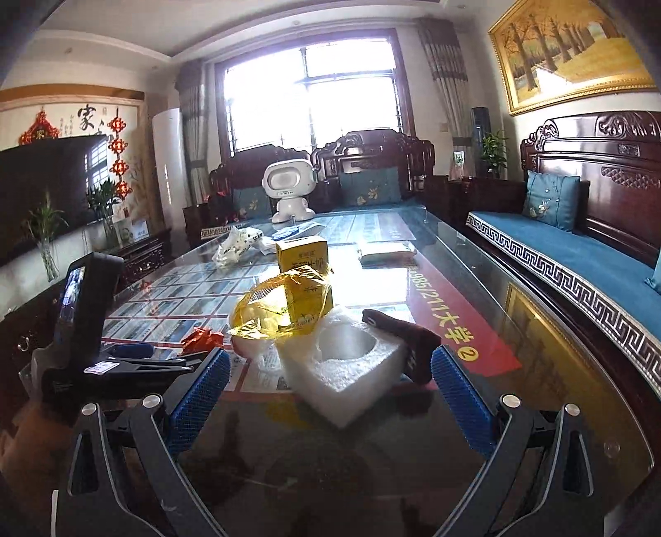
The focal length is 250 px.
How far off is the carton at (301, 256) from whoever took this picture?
around 25.3 cm
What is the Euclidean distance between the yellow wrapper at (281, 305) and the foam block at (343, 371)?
around 8.9 cm
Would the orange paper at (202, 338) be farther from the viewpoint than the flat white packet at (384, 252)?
no
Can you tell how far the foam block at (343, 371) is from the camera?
around 17.7 cm
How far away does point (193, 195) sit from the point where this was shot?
around 232.6 cm
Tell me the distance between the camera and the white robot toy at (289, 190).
around 111.9 cm
